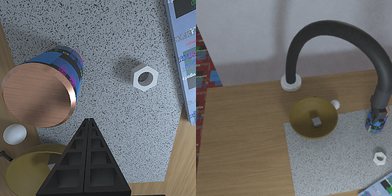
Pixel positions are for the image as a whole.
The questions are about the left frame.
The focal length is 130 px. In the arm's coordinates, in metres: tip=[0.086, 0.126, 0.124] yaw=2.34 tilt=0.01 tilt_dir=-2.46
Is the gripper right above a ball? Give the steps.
Ball: pixel (15, 134)
Where the gripper would land: (91, 85)
Offset right in the image ≈ -0.147 m
Offset up in the image ≈ -0.078 m
Image right, in the arm's axes = (cos(yaw), sin(yaw)) = (cos(2.34), sin(2.34)) = (-0.696, 0.718)
Image up, in the arm's axes = (-sin(yaw), cos(yaw)) = (-0.718, -0.696)
Move = offset right * image right + offset up * image up = -0.147 * (-0.696, 0.718) + (-0.078) * (-0.718, -0.696) = (0.158, -0.051) m
New position = tip + move = (0.086, 0.126) + (0.158, -0.051) = (0.244, 0.075) m
Distance to move = sqrt(0.158^2 + (-0.051)^2) = 0.166 m
Lined up (within 0.02 m)? 0.166 >= 0.02, so no
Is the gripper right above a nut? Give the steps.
Nut: pixel (148, 81)
Where the gripper would land: (91, 85)
Offset right in the image ≈ 0.098 m
Offset up in the image ≈ 0.005 m
Image right, in the arm's axes = (cos(yaw), sin(yaw)) = (cos(2.34), sin(2.34)) = (-0.696, 0.718)
Image up, in the arm's axes = (-sin(yaw), cos(yaw)) = (-0.718, -0.696)
Move = offset right * image right + offset up * image up = 0.098 * (-0.696, 0.718) + 0.005 * (-0.718, -0.696) = (-0.072, 0.067) m
New position = tip + move = (0.086, 0.126) + (-0.072, 0.067) = (0.014, 0.193) m
Distance to move = sqrt((-0.072)^2 + 0.067^2) = 0.098 m
Lined up (within 0.02 m)? 0.098 >= 0.02, so no
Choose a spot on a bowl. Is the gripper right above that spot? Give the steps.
Bowl: pixel (30, 169)
Where the gripper would land: (91, 85)
Offset right in the image ≈ -0.157 m
Offset up in the image ≈ -0.199 m
Image right, in the arm's axes = (cos(yaw), sin(yaw)) = (cos(2.34), sin(2.34)) = (-0.696, 0.718)
Image up, in the arm's axes = (-sin(yaw), cos(yaw)) = (-0.718, -0.696)
Move = offset right * image right + offset up * image up = -0.157 * (-0.696, 0.718) + (-0.199) * (-0.718, -0.696) = (0.252, 0.026) m
New position = tip + move = (0.086, 0.126) + (0.252, 0.026) = (0.338, 0.152) m
Distance to move = sqrt(0.252^2 + 0.026^2) = 0.253 m
Lined up (within 0.02 m)? 0.253 >= 0.02, so no
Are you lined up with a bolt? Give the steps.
Bolt: pixel (5, 155)
Where the gripper would land: (91, 85)
Offset right in the image ≈ -0.210 m
Offset up in the image ≈ -0.162 m
Image right, in the arm's axes = (cos(yaw), sin(yaw)) = (cos(2.34), sin(2.34)) = (-0.696, 0.718)
Image up, in the arm's axes = (-sin(yaw), cos(yaw)) = (-0.718, -0.696)
Move = offset right * image right + offset up * image up = -0.210 * (-0.696, 0.718) + (-0.162) * (-0.718, -0.696) = (0.262, -0.038) m
New position = tip + move = (0.086, 0.126) + (0.262, -0.038) = (0.348, 0.088) m
Distance to move = sqrt(0.262^2 + (-0.038)^2) = 0.265 m
Lined up (within 0.02 m)? 0.265 >= 0.02, so no
